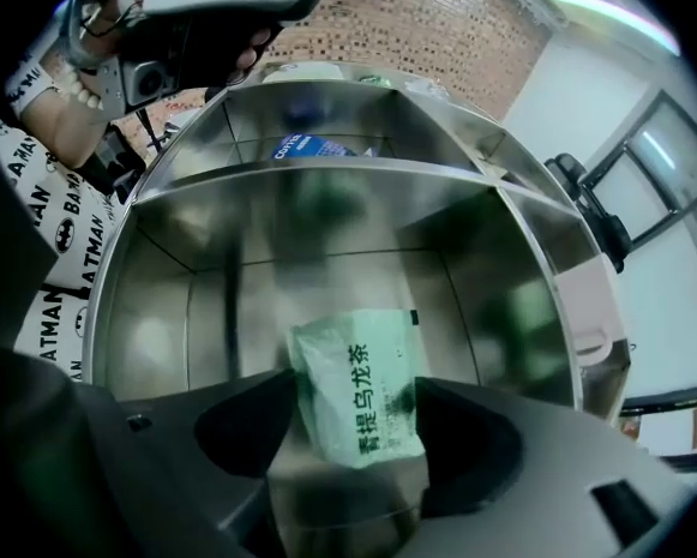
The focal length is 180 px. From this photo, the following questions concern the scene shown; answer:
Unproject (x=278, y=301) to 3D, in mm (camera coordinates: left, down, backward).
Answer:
(53, 17, -132)

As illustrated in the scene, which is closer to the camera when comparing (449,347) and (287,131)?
(449,347)

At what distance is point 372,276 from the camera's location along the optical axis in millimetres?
146

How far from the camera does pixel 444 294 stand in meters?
0.146

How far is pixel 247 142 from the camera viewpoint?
20.8 cm

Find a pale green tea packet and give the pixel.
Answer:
(358, 384)

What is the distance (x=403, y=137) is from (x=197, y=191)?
0.779 ft

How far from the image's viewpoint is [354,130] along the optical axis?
0.736 ft

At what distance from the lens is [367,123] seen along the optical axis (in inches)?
8.44

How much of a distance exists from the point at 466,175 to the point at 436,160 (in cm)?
8.3

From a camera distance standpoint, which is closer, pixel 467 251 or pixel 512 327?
pixel 512 327

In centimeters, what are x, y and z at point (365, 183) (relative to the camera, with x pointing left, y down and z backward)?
(-0.8, -4.9, -8.6)

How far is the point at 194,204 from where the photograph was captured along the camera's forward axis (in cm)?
7.4

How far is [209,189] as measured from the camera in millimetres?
70

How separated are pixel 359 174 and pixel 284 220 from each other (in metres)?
0.050

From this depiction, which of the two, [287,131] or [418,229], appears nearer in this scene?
[418,229]

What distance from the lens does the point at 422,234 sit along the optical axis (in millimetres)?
136

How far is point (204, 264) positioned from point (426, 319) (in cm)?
18.4
